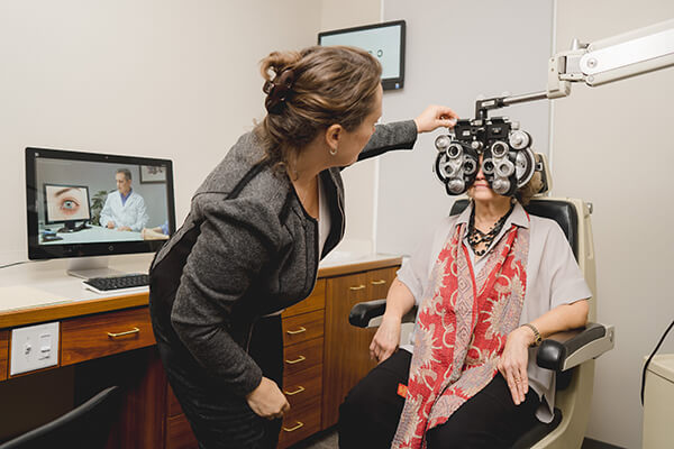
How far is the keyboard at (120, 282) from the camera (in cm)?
150.1
